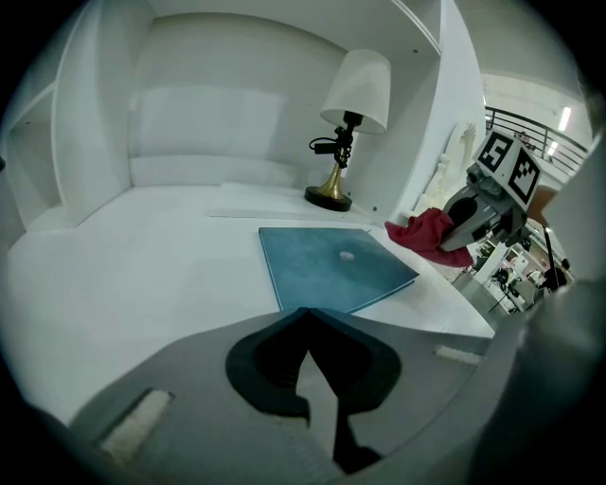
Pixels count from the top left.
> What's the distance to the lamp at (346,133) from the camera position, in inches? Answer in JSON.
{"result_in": 11.1}
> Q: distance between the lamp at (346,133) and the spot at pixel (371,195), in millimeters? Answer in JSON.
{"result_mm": 192}
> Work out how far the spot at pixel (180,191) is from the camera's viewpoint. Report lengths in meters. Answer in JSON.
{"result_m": 0.262}
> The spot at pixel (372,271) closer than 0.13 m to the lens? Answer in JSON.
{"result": false}
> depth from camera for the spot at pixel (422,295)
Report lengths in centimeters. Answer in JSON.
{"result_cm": 15.9}
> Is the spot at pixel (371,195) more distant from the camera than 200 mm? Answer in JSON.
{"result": true}
